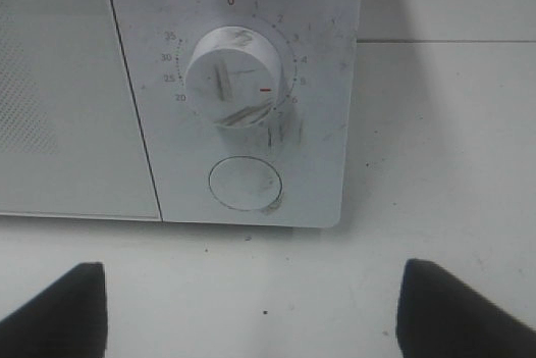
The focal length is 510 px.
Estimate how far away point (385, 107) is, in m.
0.382
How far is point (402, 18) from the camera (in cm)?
49.7
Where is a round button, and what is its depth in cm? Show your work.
Location: (245, 183)
Opposite edges: (209, 184), (281, 184)
Size in the image = 281 - 209 = 72 px
Physical size ≈ 3.6 cm
Distance from the camera = focal length × physical size / size in the image = 510 × 3.6 / 72 = 25.5 cm
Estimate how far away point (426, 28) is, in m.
0.479
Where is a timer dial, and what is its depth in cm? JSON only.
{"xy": [230, 75], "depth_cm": 19.2}
